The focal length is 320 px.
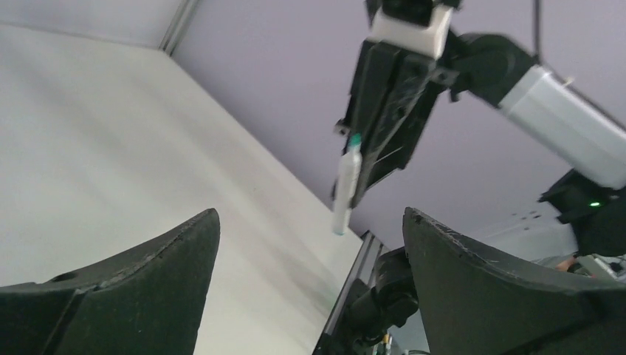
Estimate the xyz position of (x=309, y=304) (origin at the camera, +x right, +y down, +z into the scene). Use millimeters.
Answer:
(-8, 194, 490)

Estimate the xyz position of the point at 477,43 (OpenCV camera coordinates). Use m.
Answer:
(0.155, -0.129, 0.300)

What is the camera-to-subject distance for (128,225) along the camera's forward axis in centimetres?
38.6

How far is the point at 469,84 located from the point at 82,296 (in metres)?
0.34

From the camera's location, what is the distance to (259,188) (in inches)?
25.03

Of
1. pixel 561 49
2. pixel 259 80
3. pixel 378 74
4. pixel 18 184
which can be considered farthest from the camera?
pixel 259 80

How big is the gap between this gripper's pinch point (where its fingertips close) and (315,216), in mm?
552

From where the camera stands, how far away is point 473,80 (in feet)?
1.01

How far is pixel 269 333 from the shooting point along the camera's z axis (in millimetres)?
406

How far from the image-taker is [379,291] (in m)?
0.45

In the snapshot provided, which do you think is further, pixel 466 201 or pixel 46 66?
pixel 466 201

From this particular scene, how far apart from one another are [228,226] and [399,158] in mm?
315

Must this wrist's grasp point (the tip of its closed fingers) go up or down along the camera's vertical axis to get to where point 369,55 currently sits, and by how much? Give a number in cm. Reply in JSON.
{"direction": "up", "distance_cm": 11.3}

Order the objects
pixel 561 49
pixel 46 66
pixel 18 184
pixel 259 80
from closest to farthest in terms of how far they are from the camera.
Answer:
pixel 18 184
pixel 46 66
pixel 561 49
pixel 259 80

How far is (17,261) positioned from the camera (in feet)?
0.94

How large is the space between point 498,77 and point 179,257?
0.32m

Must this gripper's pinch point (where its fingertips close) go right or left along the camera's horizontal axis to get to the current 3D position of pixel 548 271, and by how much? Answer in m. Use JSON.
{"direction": "right", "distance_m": 0.060}

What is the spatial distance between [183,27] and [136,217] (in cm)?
62.1

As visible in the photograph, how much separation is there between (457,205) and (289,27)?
0.57 metres

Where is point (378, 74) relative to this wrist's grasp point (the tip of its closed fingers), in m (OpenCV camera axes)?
(0.051, -0.098, 0.095)

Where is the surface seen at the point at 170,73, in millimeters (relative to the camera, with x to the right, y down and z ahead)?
(-339, -248, 743)

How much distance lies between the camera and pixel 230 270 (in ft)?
1.44

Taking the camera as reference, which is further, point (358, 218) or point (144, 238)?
point (358, 218)

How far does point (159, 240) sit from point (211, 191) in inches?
17.50

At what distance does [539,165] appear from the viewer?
663 millimetres

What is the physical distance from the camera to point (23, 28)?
527 millimetres

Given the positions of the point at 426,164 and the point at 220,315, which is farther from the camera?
the point at 426,164
